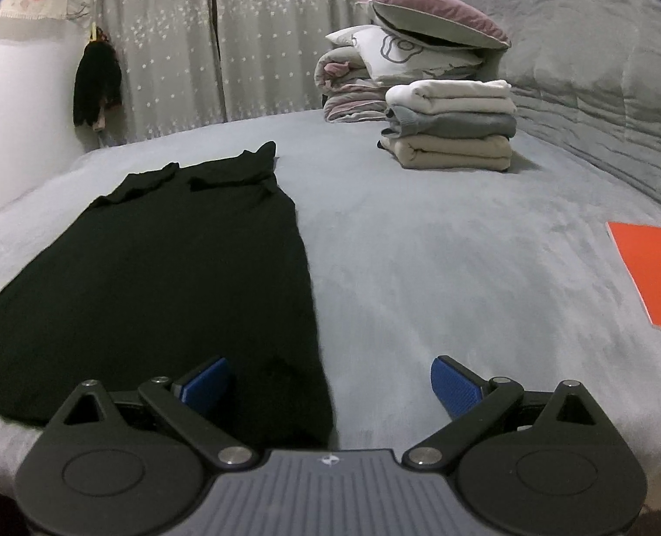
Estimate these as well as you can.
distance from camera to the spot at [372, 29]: 91.4 centimetres.
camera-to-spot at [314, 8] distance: 193.7 centimetres.
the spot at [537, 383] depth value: 12.4 centimetres.
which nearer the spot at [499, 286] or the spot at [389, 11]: The spot at [499, 286].
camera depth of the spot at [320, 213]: 32.6 centimetres.
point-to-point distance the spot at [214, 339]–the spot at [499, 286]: 17.7 centimetres.
